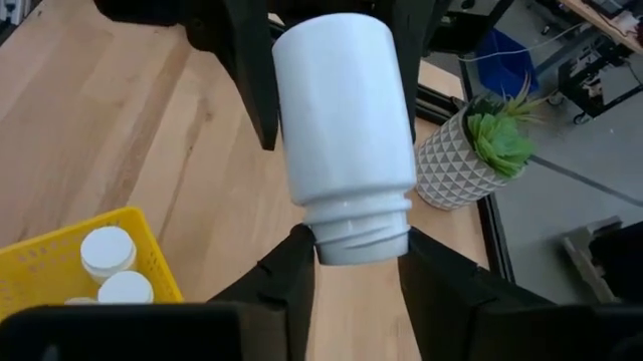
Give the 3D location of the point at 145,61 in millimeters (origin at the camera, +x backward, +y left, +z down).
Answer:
(-436, 242, -166)

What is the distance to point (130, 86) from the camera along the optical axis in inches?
16.17

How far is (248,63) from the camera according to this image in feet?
0.36

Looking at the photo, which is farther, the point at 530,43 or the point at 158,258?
the point at 530,43

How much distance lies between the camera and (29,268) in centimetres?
26.5

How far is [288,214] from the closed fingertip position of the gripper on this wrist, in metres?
0.32

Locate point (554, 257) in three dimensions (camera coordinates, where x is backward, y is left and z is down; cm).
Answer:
(-198.3, -142.3, 45.6)

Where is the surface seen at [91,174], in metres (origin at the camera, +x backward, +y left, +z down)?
(-0.346, 0.249, -0.009)

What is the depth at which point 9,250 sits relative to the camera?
0.789 feet

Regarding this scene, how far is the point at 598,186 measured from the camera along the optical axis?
264.2 cm

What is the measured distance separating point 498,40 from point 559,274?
194.6cm

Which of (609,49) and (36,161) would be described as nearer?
(36,161)

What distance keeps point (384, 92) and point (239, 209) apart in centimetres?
33.2

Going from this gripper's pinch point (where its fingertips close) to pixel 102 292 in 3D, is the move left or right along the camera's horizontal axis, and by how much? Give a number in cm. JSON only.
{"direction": "left", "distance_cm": 18.0}

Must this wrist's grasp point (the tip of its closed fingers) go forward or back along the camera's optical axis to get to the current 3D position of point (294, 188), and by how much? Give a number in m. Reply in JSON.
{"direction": "back", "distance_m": 0.018}

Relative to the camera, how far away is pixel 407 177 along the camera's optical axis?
0.09 meters

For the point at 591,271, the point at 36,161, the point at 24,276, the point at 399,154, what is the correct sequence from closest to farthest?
the point at 399,154
the point at 24,276
the point at 36,161
the point at 591,271

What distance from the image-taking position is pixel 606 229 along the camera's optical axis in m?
2.00

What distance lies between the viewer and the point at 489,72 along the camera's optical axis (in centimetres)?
261.7

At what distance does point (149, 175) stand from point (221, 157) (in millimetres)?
87

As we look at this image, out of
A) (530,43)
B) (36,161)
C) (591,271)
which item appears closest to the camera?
(36,161)

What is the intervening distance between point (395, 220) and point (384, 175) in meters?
0.01

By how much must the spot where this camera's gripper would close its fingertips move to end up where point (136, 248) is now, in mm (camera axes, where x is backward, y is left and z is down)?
(-194, 187, 43)

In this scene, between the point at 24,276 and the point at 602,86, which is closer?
the point at 24,276

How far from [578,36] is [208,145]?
10.154 feet

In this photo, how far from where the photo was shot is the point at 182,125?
0.42 metres

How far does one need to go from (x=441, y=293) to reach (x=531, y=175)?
268.2cm
